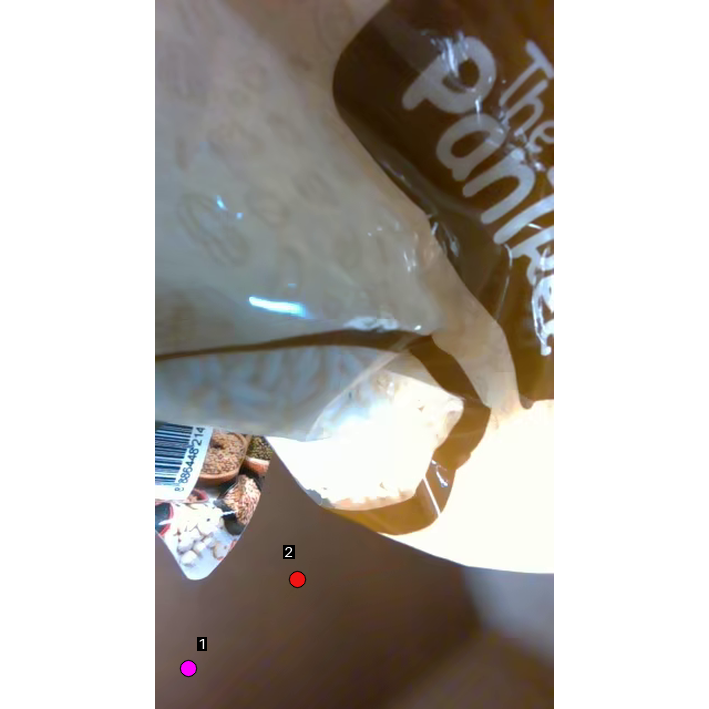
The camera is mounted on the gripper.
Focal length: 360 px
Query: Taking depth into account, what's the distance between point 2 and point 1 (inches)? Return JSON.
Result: {"result_in": 4.6}
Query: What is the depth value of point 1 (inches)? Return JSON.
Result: {"result_in": 13.1}
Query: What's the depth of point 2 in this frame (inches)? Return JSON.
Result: {"result_in": 15.2}
